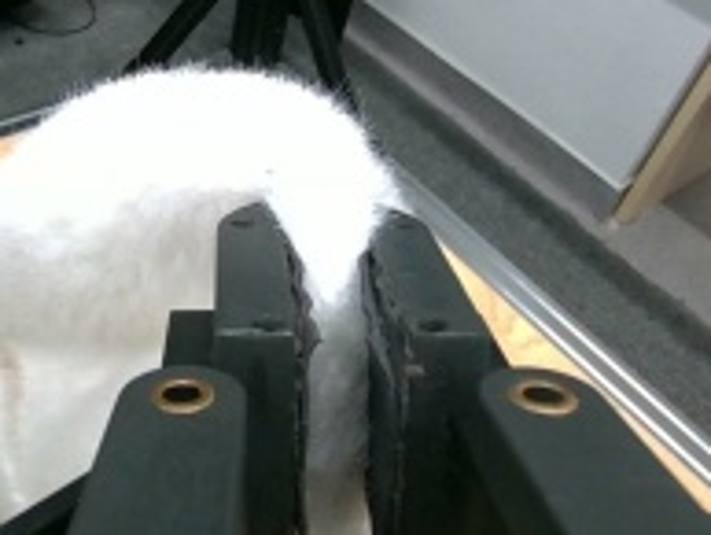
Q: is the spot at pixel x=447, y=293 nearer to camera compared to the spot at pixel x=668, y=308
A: Yep.
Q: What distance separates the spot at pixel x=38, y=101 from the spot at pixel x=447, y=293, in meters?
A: Around 1.57 m.
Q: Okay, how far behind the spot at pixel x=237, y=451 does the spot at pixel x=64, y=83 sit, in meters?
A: Around 1.47 m.
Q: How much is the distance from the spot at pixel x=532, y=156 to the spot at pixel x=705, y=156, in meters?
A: Around 0.33 m.
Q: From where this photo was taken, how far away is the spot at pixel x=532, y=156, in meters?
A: Around 1.61 m.
